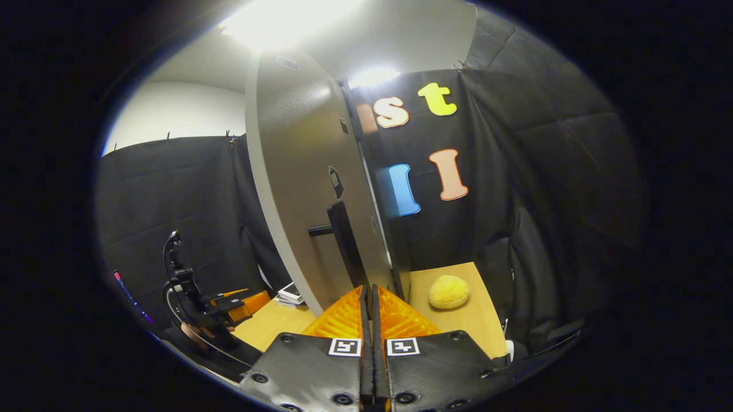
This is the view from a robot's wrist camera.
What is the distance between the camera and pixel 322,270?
Around 13.6 cm.
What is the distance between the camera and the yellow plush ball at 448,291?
Around 58.5 cm.
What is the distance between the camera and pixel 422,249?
Around 100.4 cm.
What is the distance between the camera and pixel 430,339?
Around 5.9 cm.
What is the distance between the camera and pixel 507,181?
Around 73.8 cm.
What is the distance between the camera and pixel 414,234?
Around 99.3 cm.
